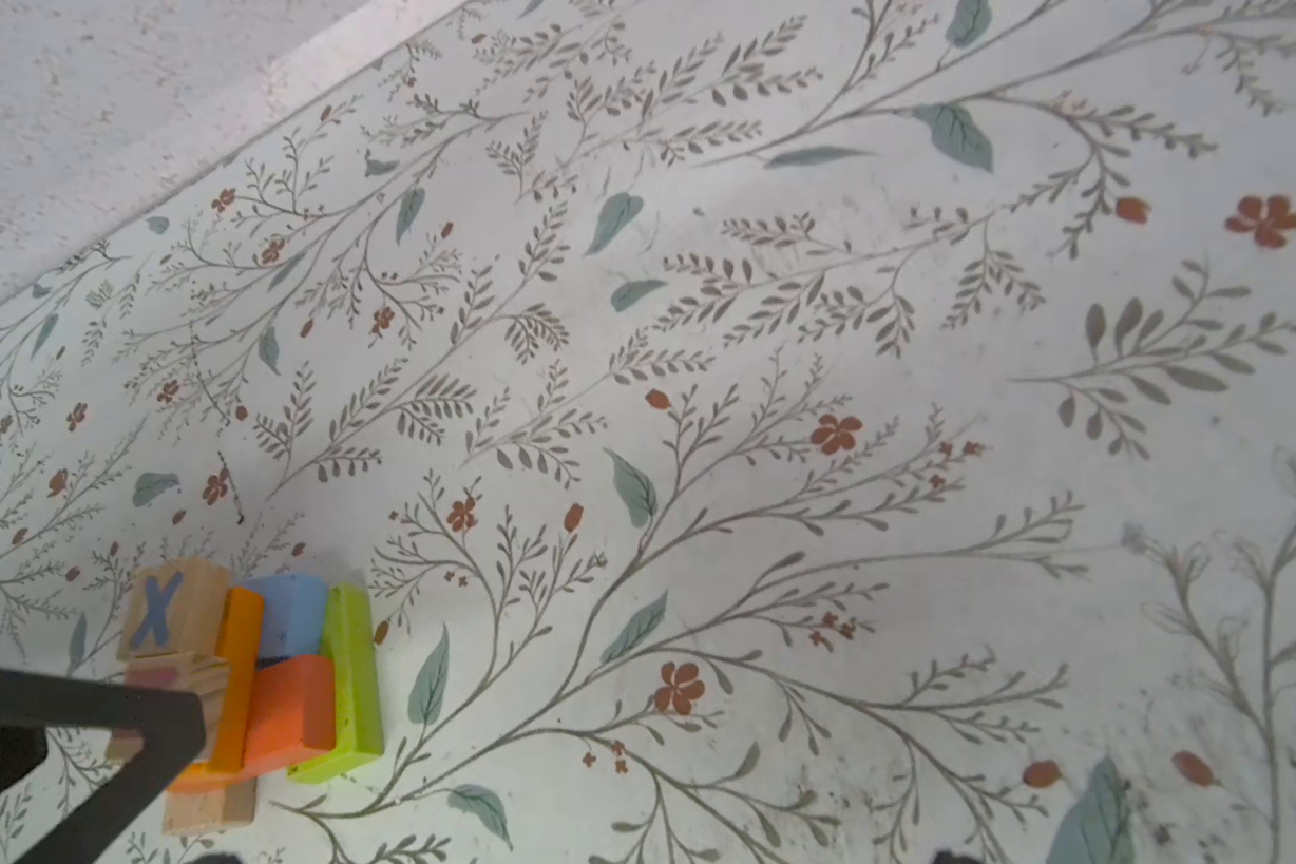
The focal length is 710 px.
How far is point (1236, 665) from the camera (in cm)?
16.8
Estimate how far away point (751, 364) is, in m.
0.25
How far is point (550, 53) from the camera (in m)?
0.36
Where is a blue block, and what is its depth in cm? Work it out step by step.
Location: (298, 597)
Edge pixels: (281, 574), (290, 656)
Apparent size = √((290 - 281)² + (656 - 574)²) = 82 px
Real size ≈ 2.8 cm
Depth = focal length × real size / apparent size = 710 × 2.8 / 82 = 24.2 cm
